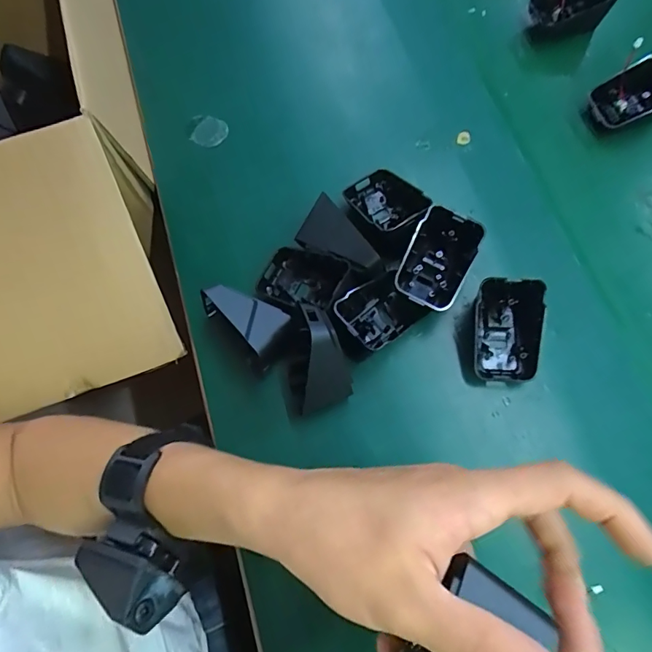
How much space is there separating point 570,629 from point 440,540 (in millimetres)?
73

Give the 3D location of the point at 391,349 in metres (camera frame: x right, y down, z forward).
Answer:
(0.049, 0.018, 0.339)

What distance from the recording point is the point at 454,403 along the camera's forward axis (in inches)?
12.79

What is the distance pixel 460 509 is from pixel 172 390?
24.9 cm

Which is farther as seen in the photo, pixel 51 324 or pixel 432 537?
pixel 51 324

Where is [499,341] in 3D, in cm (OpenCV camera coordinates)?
(12.5, 1.1, 32.8)

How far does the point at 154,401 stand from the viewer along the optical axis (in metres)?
0.354

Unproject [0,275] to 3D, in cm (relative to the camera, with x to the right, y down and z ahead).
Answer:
(-26.9, -4.2, 37.5)

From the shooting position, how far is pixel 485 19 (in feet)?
1.401

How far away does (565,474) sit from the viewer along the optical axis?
178mm

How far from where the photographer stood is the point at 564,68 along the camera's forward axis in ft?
1.409

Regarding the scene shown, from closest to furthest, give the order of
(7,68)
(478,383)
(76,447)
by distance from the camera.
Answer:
(76,447) < (478,383) < (7,68)

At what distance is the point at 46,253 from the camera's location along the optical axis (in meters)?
0.377

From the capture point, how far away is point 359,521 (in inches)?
6.99

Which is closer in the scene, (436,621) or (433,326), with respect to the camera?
(436,621)

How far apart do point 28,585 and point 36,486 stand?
0.081 m

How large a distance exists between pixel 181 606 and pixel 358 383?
0.789 ft

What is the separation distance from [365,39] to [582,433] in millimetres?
393

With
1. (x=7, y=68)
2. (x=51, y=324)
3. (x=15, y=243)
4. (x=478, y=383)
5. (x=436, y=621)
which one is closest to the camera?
(x=436, y=621)

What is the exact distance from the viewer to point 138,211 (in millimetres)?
413

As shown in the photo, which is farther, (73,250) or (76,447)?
(73,250)

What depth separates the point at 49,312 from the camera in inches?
16.14

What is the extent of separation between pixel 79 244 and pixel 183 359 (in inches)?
5.49
